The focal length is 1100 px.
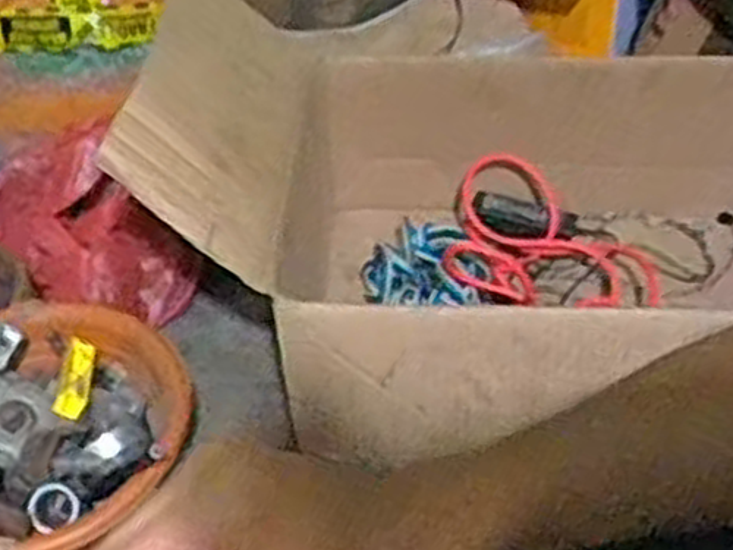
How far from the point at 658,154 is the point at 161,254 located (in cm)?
52.9

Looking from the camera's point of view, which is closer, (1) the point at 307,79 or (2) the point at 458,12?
(1) the point at 307,79

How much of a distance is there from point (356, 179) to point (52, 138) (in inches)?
12.59

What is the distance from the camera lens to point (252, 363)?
1.097 meters

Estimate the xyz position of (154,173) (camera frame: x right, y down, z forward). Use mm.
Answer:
(-163, -78, 847)

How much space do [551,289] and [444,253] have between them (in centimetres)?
13.5

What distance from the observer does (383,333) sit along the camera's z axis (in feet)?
2.871

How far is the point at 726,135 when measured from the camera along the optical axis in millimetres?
1133

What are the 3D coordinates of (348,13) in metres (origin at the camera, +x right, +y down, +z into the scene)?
(-0.027, -0.384, 1.622)

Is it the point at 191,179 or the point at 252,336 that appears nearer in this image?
the point at 191,179

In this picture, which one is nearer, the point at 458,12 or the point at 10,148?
the point at 10,148

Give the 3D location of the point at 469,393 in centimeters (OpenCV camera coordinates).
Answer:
(8.4, 9.6, 89.5)

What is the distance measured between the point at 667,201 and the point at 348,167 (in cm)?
35.2

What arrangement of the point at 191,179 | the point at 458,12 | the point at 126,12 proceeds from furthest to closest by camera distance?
the point at 458,12
the point at 126,12
the point at 191,179

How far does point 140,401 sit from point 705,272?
0.582 metres

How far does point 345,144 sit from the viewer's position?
3.817 feet

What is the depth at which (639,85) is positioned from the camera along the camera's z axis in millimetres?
1100

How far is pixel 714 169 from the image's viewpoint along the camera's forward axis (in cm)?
116.7

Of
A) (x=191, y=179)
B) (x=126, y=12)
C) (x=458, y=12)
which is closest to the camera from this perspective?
(x=191, y=179)

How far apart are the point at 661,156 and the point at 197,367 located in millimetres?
531

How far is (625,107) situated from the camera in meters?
1.126

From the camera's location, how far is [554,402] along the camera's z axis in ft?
2.934

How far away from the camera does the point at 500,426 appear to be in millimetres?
909
